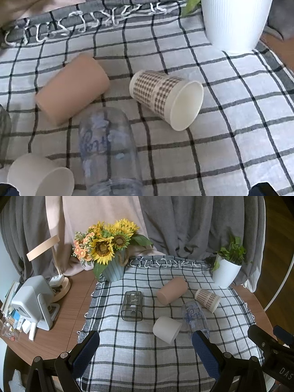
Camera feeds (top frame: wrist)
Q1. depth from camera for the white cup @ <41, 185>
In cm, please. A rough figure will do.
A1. 29 cm

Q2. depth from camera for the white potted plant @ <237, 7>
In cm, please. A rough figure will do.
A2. 42 cm

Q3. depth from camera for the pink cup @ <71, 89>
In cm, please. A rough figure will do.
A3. 41 cm

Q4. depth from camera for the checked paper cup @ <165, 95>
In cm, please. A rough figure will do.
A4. 37 cm

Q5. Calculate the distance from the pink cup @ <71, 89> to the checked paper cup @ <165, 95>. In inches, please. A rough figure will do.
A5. 6 in

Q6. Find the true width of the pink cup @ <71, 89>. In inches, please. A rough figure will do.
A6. 3 in

